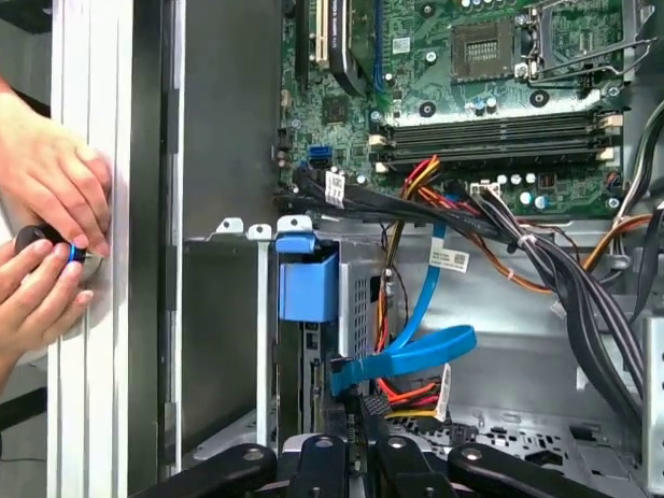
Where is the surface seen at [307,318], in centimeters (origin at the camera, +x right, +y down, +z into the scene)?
(-1.1, 3.2, 19.3)

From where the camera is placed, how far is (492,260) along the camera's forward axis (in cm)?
28.3

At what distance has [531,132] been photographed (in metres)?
0.286

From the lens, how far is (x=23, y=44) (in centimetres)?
168.7

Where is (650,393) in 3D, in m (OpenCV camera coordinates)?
(0.111, 0.050, 0.148)

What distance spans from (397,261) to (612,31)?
8.15 inches

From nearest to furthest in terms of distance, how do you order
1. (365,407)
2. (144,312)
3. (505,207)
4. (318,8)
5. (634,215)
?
(365,407), (144,312), (505,207), (634,215), (318,8)

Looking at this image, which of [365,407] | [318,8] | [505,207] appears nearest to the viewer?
[365,407]

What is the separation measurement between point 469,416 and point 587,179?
0.185 metres

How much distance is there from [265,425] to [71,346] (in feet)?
1.156

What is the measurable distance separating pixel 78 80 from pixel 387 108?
0.350m

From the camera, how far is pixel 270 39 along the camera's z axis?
1.105ft

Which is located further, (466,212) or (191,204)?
(466,212)

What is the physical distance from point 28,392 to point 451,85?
2.990ft

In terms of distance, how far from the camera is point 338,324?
0.202m

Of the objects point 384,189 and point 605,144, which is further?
point 384,189

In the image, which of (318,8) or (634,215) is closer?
(634,215)

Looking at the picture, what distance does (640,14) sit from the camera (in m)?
0.249

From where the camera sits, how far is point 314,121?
343 millimetres

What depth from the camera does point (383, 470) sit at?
10.2 centimetres

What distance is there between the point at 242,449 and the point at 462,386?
25.0 cm

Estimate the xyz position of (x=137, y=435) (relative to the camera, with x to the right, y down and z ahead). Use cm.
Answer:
(-9.4, 9.0, 20.2)

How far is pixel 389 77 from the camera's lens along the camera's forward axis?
31.4cm
